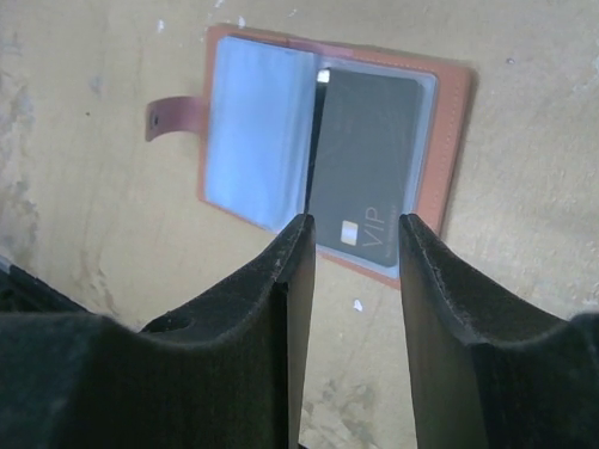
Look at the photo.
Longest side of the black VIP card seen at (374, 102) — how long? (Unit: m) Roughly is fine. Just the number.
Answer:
0.09
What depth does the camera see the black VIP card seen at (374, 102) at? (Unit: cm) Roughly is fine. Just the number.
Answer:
23
